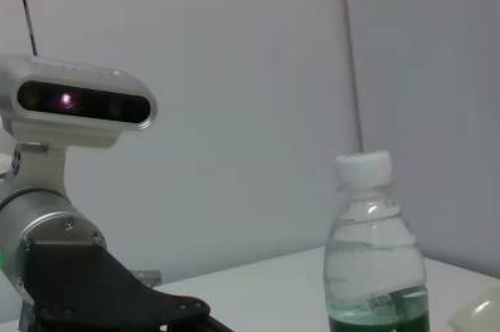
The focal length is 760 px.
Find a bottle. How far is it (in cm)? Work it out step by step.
Position in the image: (375, 294)
Opposite edges: (326, 305), (427, 295)
Size in pixels = √((427 − 326)² + (305 − 295)²) = 101 px
Physical size ≈ 5.9 cm
Distance from the camera = focal length × physical size ÷ size in pixels = 760 × 5.9 ÷ 101 = 44.4 cm
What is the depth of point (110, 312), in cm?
36.7
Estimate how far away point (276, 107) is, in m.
0.91
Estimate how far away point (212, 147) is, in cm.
89.8
